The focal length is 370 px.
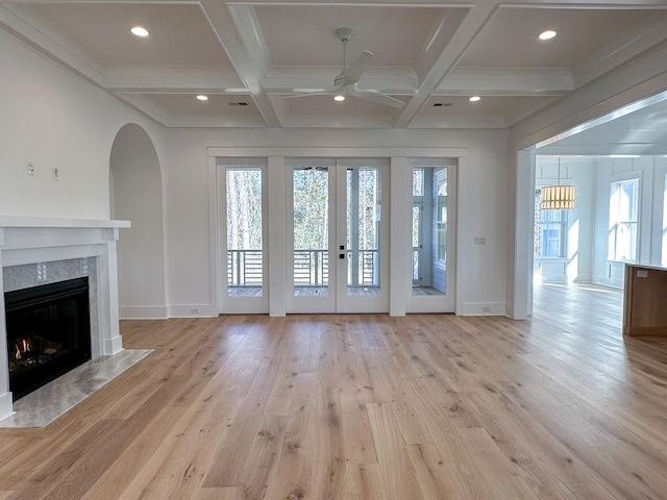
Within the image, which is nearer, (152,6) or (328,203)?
(152,6)

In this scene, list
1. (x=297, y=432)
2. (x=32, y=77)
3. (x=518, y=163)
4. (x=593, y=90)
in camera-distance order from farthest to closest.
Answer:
(x=518, y=163) → (x=593, y=90) → (x=32, y=77) → (x=297, y=432)

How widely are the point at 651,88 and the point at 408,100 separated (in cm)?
226

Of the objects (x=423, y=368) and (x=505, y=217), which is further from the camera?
(x=505, y=217)

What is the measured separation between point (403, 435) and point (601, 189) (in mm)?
9120

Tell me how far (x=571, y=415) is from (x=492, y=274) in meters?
3.25

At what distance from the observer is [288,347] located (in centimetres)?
414

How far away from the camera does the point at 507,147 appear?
5.59 meters

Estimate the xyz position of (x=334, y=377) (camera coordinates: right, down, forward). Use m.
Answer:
(0.00, 1.13, 3.28)

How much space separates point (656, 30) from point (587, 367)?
2.90 meters

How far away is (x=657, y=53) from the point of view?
3.03 meters

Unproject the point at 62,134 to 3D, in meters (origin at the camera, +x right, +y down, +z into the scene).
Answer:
(-2.44, -1.04, 3.33)

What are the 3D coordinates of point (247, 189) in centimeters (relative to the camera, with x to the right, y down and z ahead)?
(-132, -94, 569)

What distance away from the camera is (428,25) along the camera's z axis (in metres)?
3.08

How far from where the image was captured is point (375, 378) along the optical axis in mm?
3258

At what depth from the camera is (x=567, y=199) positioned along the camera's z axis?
25.5 ft

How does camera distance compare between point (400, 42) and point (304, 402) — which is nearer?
point (304, 402)

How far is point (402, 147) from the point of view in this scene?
5.55m

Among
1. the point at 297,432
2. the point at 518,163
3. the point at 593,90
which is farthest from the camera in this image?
the point at 518,163

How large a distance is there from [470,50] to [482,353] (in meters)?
3.03

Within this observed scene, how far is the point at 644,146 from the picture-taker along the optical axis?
585 centimetres

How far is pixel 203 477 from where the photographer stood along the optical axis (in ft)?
6.46

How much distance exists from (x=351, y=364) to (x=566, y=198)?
21.8ft
